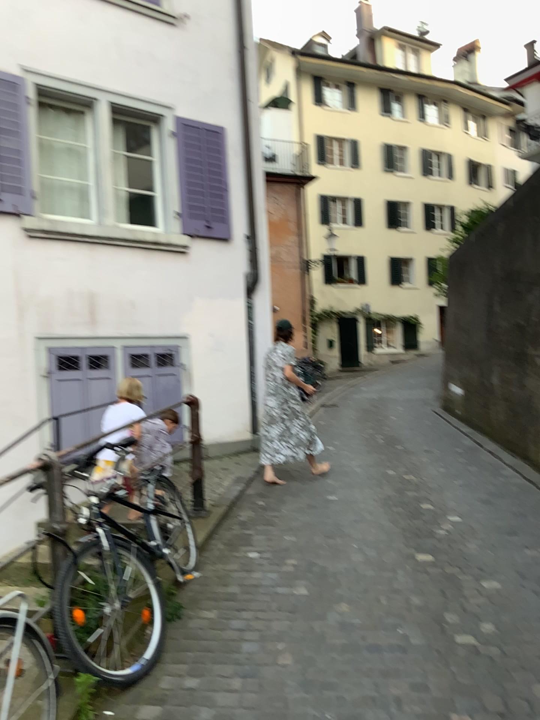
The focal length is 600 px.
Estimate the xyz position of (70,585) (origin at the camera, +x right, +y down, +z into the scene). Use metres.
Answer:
(-0.96, 1.09, 2.86)

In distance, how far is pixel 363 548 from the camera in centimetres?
403

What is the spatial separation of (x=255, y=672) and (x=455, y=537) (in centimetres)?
205

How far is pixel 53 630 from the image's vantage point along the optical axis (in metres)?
2.38

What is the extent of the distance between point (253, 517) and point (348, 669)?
7.01ft

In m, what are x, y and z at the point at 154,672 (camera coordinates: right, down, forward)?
(-0.52, 1.41, 2.67)

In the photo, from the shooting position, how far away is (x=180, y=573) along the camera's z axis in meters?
3.62

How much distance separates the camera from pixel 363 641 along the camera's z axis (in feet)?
9.39

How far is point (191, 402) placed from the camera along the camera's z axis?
480cm

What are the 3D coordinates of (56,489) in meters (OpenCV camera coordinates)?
(-0.98, 0.60, 2.73)

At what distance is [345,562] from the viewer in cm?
380

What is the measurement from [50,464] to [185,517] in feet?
4.53

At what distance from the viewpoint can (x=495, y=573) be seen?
11.8ft

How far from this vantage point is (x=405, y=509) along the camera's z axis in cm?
478

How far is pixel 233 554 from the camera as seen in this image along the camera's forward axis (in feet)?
13.1
